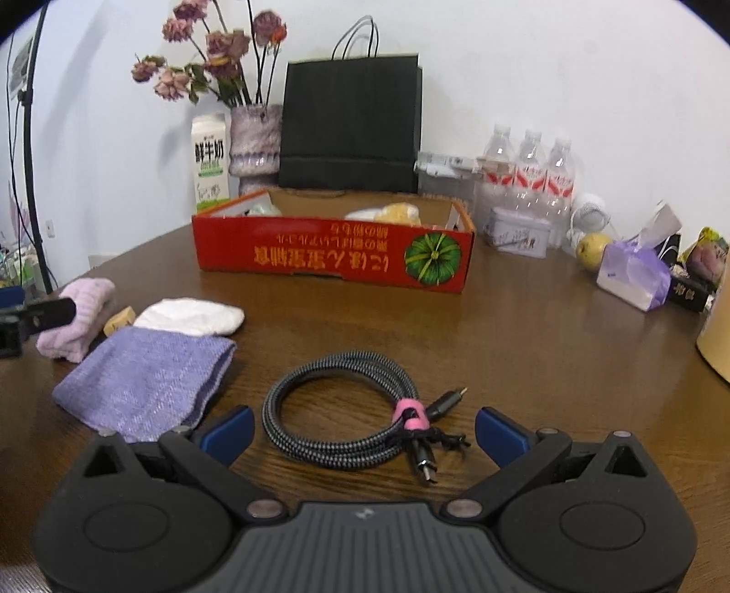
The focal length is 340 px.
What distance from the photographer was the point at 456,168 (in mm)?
501

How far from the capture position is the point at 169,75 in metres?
0.41

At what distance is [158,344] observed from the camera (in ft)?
0.68

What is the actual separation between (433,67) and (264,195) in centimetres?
41.9

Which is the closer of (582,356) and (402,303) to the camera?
(582,356)

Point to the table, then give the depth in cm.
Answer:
[525, 347], 27.3 cm

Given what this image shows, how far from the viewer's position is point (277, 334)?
0.27 metres

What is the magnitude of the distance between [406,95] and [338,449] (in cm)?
54.1

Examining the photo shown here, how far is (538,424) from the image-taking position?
19.4 centimetres

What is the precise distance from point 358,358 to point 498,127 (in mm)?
556

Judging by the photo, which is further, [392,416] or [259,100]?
[259,100]

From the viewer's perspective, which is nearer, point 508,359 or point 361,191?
point 508,359

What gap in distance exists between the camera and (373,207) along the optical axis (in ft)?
1.77

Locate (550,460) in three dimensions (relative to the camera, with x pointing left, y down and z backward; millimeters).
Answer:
(-45, 32, -70)

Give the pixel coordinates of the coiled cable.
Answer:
(347,411)

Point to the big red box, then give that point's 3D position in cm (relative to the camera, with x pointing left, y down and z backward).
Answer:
(333,256), at (3.5, -7.8, -35.7)

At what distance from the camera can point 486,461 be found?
0.558 feet

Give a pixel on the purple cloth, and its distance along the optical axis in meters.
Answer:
(146,377), 0.180 meters

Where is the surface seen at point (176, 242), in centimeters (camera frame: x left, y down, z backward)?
(33.2, -15.2, -51.5)

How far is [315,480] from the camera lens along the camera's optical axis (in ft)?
0.52

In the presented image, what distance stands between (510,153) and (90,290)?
687 millimetres
